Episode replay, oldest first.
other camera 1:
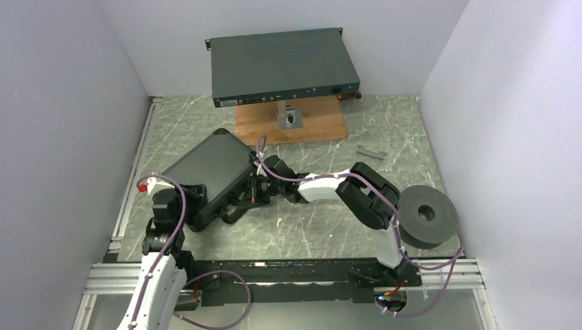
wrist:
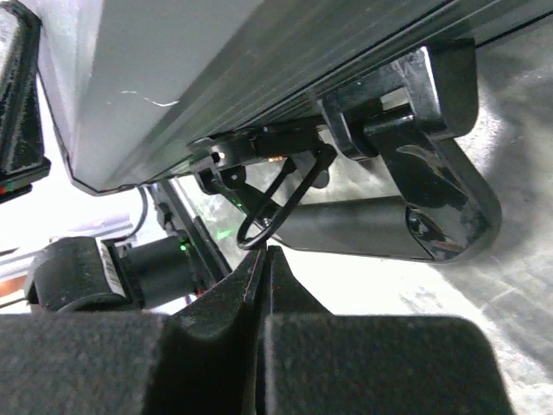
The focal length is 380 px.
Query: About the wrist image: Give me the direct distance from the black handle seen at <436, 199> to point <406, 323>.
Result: Measured point to point, the black handle seen at <436, 199> and point <406, 323> are 82 mm apart.
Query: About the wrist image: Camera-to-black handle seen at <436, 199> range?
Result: The picture puts the black handle seen at <436, 199> at a depth of 106 mm.
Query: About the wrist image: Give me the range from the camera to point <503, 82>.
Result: As far as I can tell, point <503, 82> is 103 mm from the camera.
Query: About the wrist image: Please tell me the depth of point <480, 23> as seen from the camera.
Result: The estimated depth of point <480, 23> from the camera is 77 mm.
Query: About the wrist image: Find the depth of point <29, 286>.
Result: The depth at point <29, 286> is 320 mm.
